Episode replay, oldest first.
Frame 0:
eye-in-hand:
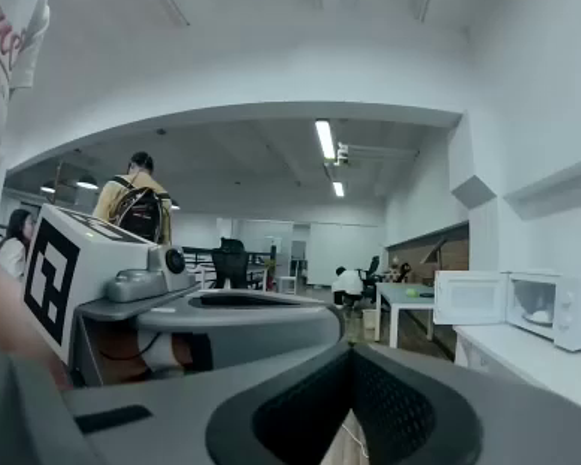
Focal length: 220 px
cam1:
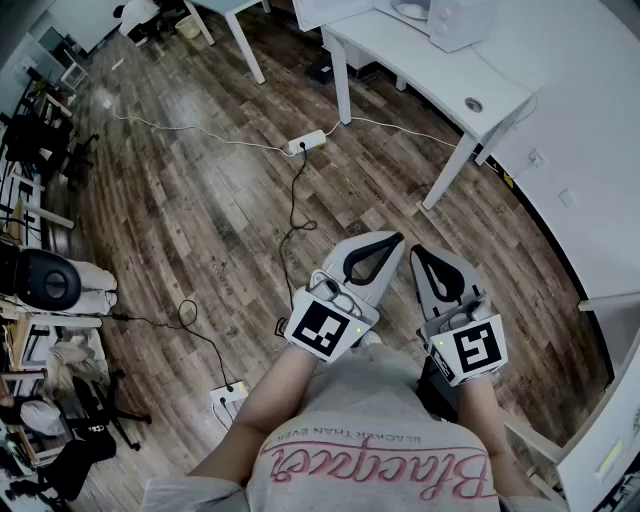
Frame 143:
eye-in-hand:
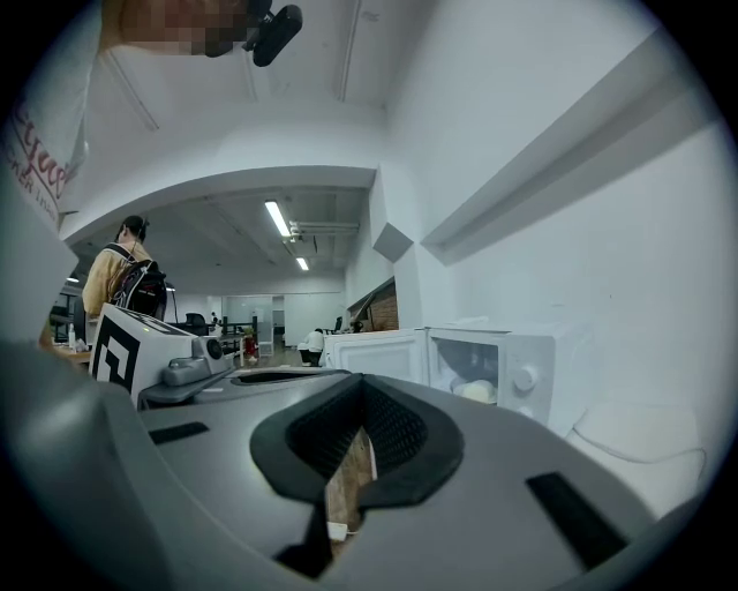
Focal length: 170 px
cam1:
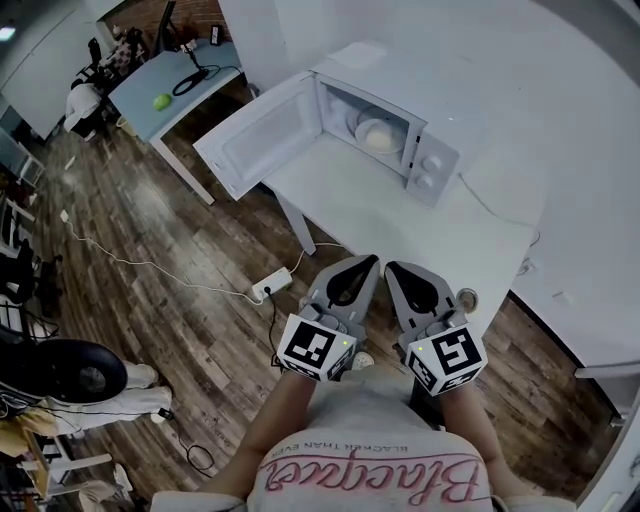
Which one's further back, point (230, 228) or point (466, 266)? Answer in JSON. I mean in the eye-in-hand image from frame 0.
{"value": "point (230, 228)"}

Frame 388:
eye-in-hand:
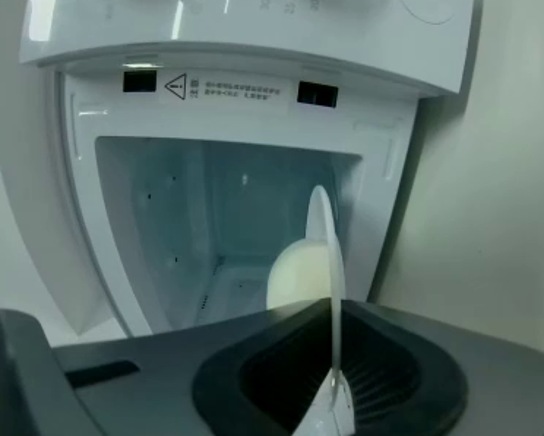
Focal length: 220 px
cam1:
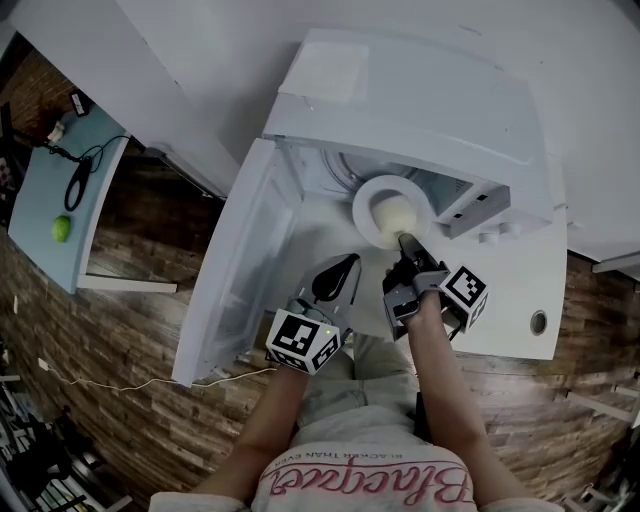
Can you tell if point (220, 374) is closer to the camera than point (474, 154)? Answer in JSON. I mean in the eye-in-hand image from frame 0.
{"value": true}

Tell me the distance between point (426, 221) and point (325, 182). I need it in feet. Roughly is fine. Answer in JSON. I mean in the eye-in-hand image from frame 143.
{"value_ft": 3}

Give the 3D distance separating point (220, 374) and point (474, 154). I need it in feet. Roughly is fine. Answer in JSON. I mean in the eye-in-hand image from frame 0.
{"value_ft": 5}

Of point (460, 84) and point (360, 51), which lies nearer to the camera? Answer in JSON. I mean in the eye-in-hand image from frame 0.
{"value": "point (460, 84)"}

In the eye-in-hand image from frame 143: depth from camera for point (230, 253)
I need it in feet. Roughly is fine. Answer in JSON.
{"value_ft": 15}

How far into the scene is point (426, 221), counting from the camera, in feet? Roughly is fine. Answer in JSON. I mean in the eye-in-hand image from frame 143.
{"value_ft": 3}

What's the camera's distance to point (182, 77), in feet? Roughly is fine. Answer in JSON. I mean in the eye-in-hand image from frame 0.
{"value_ft": 6}

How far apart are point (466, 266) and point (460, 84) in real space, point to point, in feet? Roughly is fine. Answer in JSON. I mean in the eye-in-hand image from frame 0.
{"value_ft": 5}

